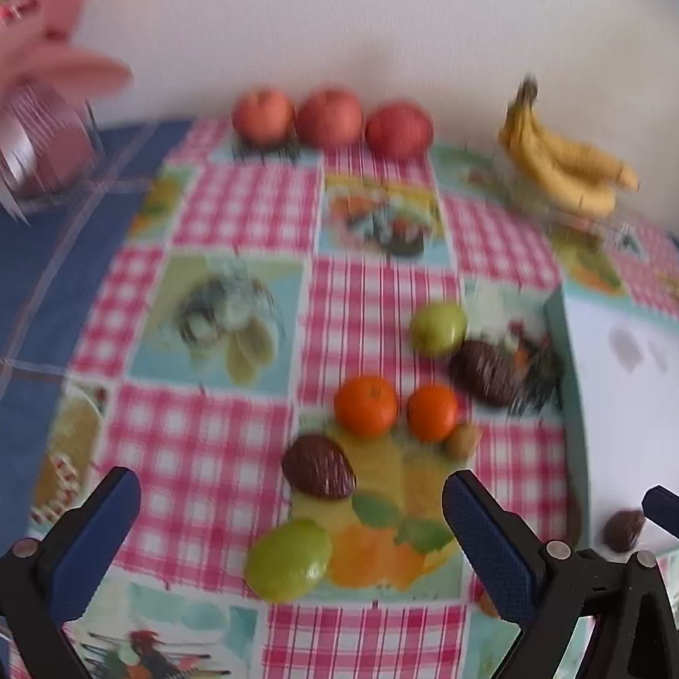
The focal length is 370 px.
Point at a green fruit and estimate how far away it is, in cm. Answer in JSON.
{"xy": [290, 559], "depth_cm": 16.1}
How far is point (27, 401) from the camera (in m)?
0.231
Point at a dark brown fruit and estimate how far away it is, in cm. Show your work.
Position in the image: (320, 466)
Edge pixels: (287, 483), (347, 457)
Size in pixels = sqrt((347 - 287)**2 + (483 - 457)**2) = 65 px
Physical size ~ 3.6 cm
Depth = focal length * physical size / size in pixels = 370 * 3.6 / 65 = 20.5 cm
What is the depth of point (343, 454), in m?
0.198
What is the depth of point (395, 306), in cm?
26.5
